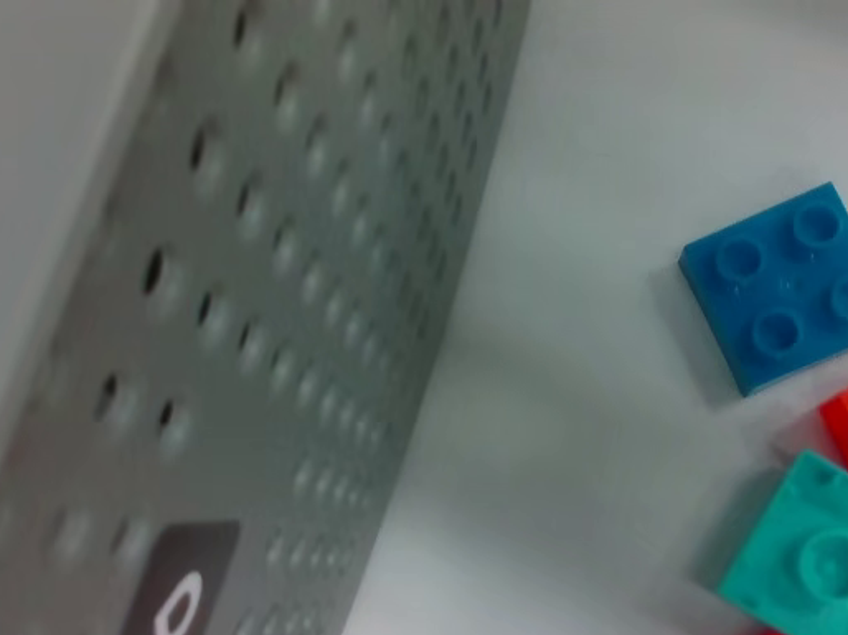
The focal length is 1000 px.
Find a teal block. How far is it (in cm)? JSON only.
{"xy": [835, 566], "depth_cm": 18.3}
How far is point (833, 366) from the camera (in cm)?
19.7
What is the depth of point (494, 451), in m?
0.199
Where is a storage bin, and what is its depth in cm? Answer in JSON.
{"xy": [246, 329], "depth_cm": 9.4}
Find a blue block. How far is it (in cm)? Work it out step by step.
Pixel: (791, 284)
Endpoints: (754, 216), (823, 360)
Size in pixels = sqrt((823 - 754)^2 + (360 - 216)^2) = 160 px
Actual size ≈ 3.0 cm
Depth = focal length * actual size / size in pixels = 1000 * 3.0 / 160 = 18.8 cm
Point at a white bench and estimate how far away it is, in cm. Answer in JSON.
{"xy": [560, 497], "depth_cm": 19.7}
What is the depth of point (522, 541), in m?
0.196
